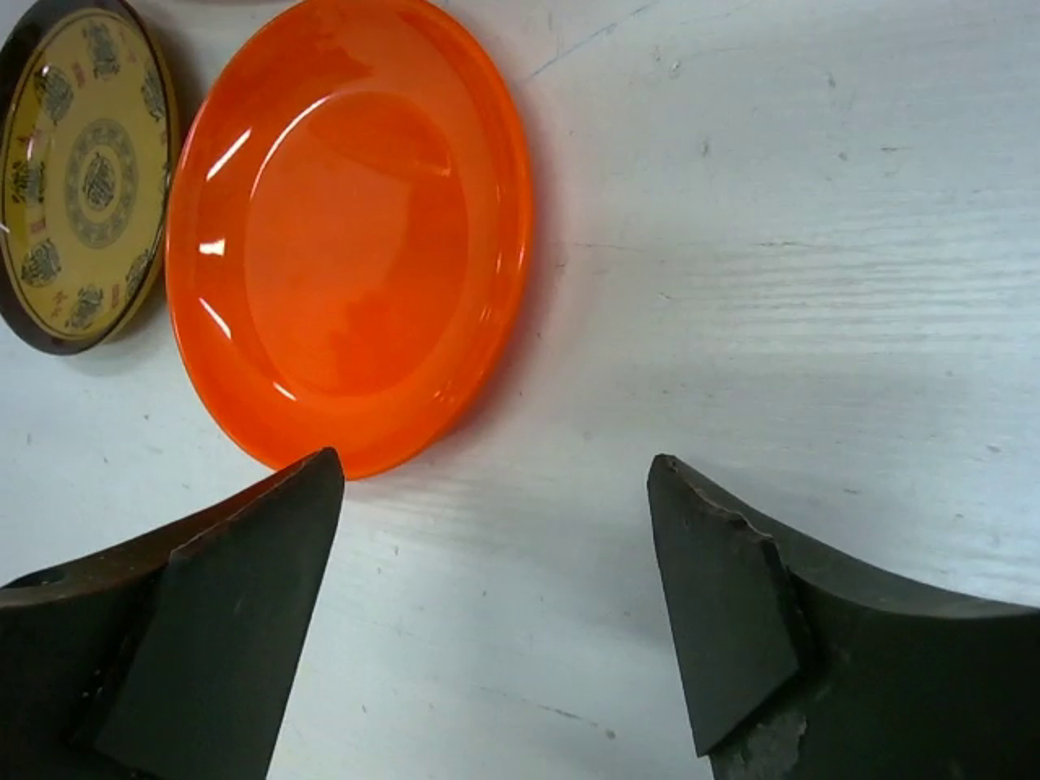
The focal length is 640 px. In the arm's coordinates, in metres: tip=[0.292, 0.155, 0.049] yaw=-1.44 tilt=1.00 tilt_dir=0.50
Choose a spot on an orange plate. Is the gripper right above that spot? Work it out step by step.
Orange plate: at (348, 228)
Where the gripper would land: (556, 460)
Gap right in the image ≈ -0.071 m
Gap up in the image ≈ 0.073 m
Image right, in the arm's axes = (cos(yaw), sin(yaw)) = (cos(-1.44), sin(-1.44)) = (0.130, -0.991)
Image up, in the arm's axes = (-sin(yaw), cos(yaw)) = (0.991, 0.130)
Move = gap right · image right + gap up · image up = -0.071 · (0.130, -0.991) + 0.073 · (0.991, 0.130) = (0.063, 0.080) m
Target = tip + move = (0.292, 0.155) + (0.063, 0.080) = (0.355, 0.235) m
Length of the move = √(0.063² + 0.080²) = 0.102 m
Lined up (within 0.02 m)? 0.102 ≥ 0.02, so no
